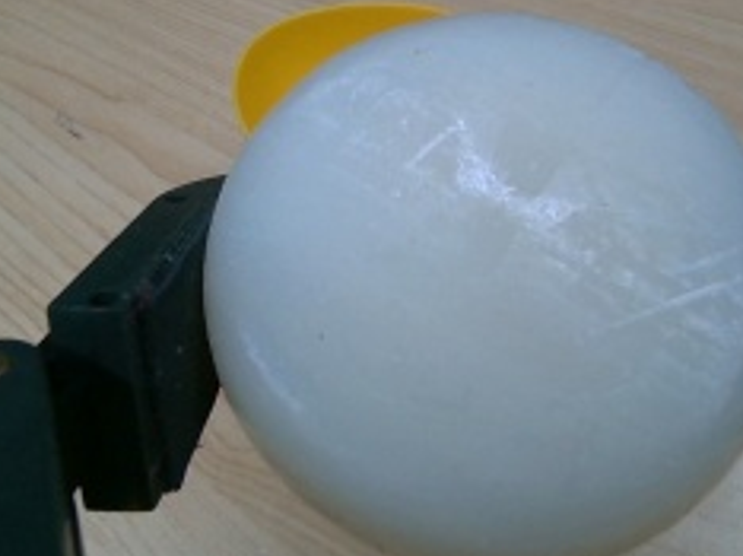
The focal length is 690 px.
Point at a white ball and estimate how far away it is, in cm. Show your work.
Pixel: (496, 284)
Opposite edges: (296, 90), (701, 494)
Size in the image = √((701 - 296)² + (494 - 90)²) = 572 px
Real size ≈ 6.0 cm
Depth = focal length × real size / size in the image = 690 × 6.0 / 572 = 7.2 cm
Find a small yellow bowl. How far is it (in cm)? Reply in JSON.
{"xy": [300, 42], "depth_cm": 20.1}
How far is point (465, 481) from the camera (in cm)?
6.4
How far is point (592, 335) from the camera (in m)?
0.067
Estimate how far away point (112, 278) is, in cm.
7.2
